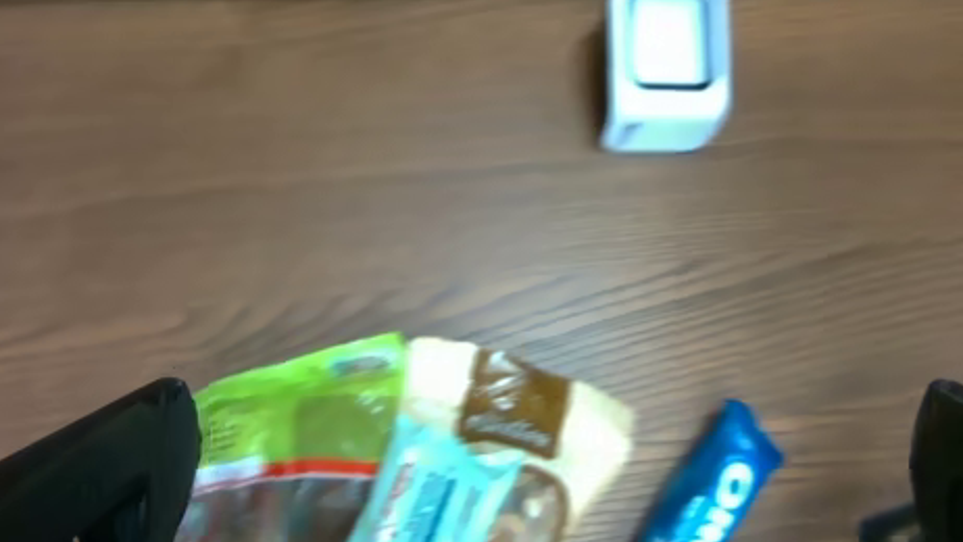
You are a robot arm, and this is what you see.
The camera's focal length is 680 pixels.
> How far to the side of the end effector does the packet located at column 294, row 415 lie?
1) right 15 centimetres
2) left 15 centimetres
2
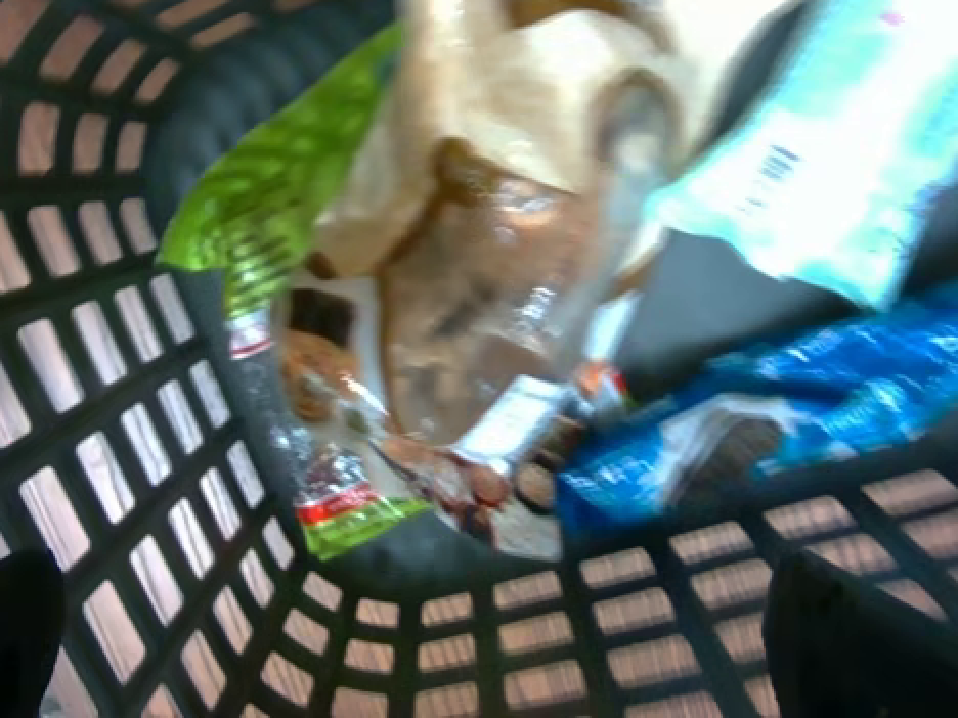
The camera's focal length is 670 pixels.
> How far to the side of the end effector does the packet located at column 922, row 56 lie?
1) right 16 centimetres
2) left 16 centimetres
1
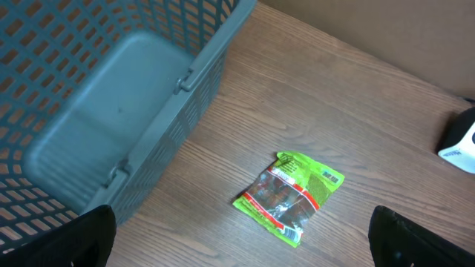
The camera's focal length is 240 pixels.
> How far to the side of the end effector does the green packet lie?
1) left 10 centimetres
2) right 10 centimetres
2
